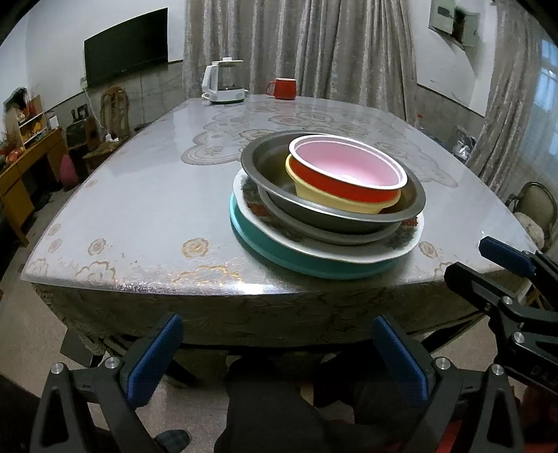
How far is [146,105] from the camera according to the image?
1.717m

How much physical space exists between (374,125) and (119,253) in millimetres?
673

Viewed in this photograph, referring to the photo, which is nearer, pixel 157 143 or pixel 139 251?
pixel 139 251

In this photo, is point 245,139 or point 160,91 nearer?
point 245,139

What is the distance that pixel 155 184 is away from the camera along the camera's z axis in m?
0.259

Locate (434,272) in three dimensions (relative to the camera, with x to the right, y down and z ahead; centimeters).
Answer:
(14.7, 4.0, 17.6)

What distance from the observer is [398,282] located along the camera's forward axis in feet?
0.543

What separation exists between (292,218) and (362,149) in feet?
0.397

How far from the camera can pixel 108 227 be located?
0.635ft

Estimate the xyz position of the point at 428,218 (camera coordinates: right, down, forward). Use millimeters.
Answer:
(186, -14, 241)

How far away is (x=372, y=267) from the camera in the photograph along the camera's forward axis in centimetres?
15.9

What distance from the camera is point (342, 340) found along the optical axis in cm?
19.9

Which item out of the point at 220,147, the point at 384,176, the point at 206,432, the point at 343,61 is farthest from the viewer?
the point at 343,61

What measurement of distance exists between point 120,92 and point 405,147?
2403 millimetres

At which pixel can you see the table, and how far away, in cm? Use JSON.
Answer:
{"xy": [139, 210], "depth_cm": 21.6}

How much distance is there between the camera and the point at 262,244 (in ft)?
0.551

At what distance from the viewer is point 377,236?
0.148m

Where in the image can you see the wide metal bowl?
(264, 162)

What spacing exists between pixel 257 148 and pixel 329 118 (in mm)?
465
